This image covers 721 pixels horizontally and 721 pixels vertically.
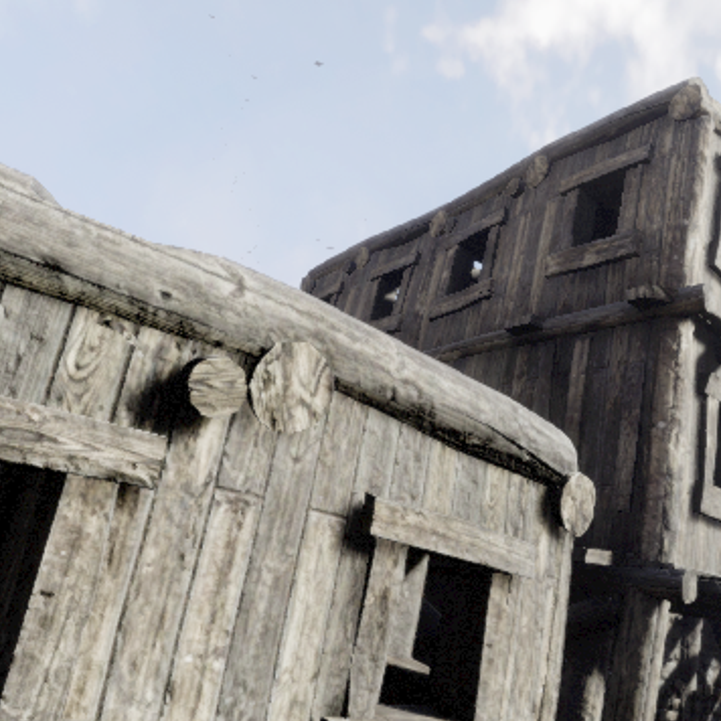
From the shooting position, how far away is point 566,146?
29.5 ft

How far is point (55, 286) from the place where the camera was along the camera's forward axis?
2771mm

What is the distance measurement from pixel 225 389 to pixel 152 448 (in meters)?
0.38

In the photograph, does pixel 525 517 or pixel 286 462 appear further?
pixel 525 517

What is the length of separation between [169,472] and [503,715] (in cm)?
249

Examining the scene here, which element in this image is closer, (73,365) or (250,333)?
(73,365)

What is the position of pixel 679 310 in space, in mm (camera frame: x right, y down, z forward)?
(3247, -517, 6323)

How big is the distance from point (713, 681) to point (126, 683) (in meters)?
10.4

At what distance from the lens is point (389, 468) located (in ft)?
11.5

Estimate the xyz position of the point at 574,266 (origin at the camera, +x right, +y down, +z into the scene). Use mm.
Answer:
(2629, -1137, 7876)

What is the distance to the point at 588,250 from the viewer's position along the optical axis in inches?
306

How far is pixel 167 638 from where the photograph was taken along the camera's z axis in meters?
2.71

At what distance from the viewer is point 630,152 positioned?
7.83 m

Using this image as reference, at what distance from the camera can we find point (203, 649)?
2.78 m

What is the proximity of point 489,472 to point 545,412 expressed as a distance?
142 inches

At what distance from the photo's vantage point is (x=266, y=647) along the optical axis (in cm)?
292

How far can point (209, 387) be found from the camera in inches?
114

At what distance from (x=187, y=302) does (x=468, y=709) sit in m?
2.68

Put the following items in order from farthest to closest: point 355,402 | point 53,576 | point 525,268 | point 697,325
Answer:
point 525,268, point 697,325, point 355,402, point 53,576

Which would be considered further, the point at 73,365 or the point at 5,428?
the point at 73,365

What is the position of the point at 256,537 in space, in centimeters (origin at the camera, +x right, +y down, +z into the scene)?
(-47, 82, 300)

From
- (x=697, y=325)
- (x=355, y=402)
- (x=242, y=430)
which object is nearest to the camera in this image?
(x=242, y=430)

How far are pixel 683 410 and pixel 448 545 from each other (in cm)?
380
